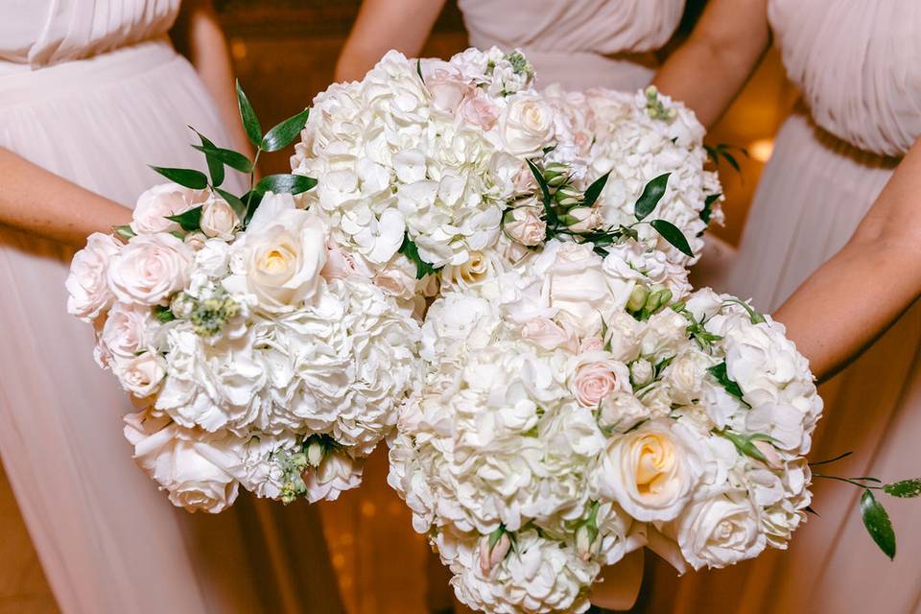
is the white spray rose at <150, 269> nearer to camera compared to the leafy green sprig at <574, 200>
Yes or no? Yes.
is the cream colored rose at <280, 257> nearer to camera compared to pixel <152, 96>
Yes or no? Yes.
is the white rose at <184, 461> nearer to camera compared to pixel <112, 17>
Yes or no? Yes.
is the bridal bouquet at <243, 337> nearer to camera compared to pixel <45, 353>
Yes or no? Yes.
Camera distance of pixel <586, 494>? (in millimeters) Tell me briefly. Approximately 663 millimeters.
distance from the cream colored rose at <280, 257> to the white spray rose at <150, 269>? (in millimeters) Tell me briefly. Approximately 84 millimeters.
